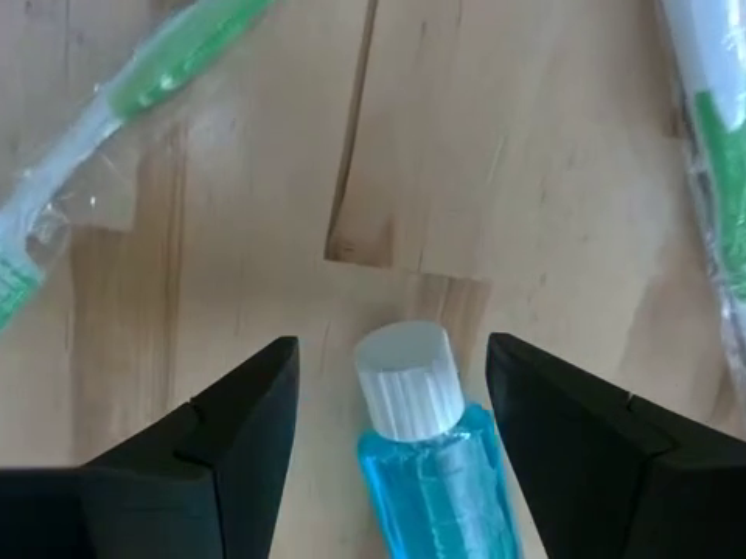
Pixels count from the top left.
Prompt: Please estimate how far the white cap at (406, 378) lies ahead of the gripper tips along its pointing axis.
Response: 0.7 centimeters

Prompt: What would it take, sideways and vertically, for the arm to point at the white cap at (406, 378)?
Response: Right by 0.2 centimeters / down by 0.9 centimeters

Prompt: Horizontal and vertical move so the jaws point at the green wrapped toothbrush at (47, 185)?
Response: Left by 7.7 centimeters / up by 3.6 centimeters

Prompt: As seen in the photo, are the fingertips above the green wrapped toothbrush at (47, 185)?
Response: No

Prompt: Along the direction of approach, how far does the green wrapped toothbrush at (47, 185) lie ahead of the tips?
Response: 1.2 centimeters

